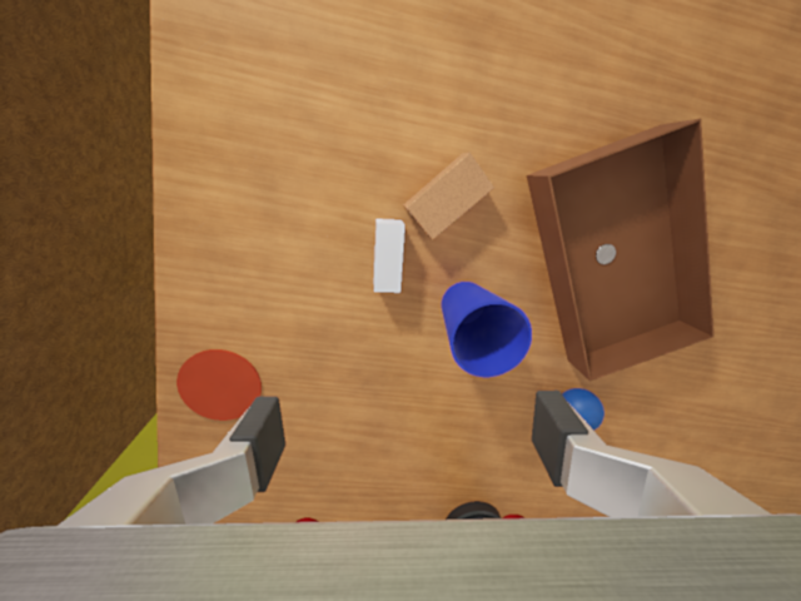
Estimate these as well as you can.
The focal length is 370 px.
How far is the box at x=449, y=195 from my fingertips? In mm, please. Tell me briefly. Roughly 304 millimetres.
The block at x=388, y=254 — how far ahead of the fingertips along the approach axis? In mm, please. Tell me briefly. The block at x=388, y=254: 287 millimetres.
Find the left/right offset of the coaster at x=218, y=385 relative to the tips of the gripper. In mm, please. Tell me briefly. That's 227 millimetres left.
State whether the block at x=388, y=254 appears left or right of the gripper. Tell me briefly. For the block at x=388, y=254, it's left.
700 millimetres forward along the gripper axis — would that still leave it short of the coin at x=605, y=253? nope
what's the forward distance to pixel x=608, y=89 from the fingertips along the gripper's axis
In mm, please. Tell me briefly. 342 millimetres in the pointing direction.
